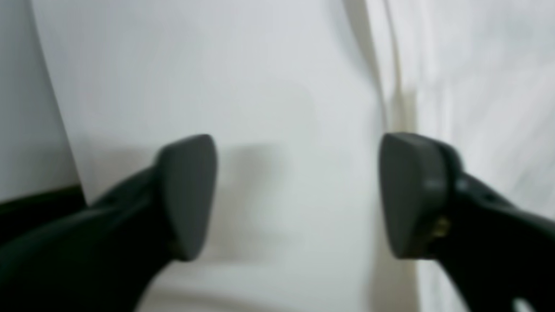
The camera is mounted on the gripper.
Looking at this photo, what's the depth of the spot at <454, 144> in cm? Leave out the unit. 15.3
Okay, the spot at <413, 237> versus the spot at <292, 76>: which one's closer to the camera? spot at <413, 237>
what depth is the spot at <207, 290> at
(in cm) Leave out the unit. 27.0
